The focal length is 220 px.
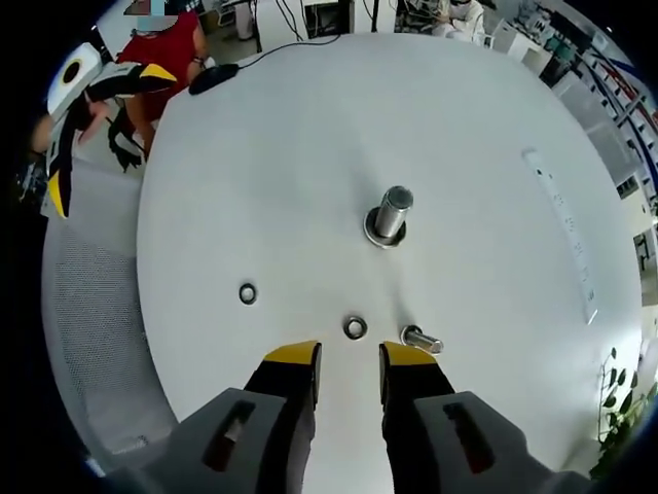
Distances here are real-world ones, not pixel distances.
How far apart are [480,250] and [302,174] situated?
198 mm

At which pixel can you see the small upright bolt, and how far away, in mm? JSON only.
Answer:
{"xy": [422, 340], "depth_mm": 129}

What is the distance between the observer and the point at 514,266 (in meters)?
0.18

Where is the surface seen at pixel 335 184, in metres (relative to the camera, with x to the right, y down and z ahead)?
(-0.003, -0.065, 0.209)

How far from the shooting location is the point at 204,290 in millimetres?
187

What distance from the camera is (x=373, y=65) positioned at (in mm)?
275

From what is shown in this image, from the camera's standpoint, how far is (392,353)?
9.2 centimetres

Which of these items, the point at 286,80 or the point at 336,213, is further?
the point at 286,80

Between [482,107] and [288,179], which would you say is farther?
[482,107]

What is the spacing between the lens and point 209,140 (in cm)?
24.0

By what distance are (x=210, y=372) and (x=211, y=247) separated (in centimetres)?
12.8

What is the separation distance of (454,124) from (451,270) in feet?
0.67

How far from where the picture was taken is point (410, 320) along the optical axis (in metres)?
0.17

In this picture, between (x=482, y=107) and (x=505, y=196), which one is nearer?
(x=505, y=196)

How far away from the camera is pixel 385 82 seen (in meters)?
0.26

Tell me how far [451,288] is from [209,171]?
0.980 ft

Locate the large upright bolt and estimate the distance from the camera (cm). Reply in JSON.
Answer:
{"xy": [389, 214], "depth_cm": 13.9}

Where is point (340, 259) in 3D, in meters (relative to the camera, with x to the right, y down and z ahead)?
(0.002, 0.008, 0.190)

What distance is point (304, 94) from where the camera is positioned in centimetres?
25.3
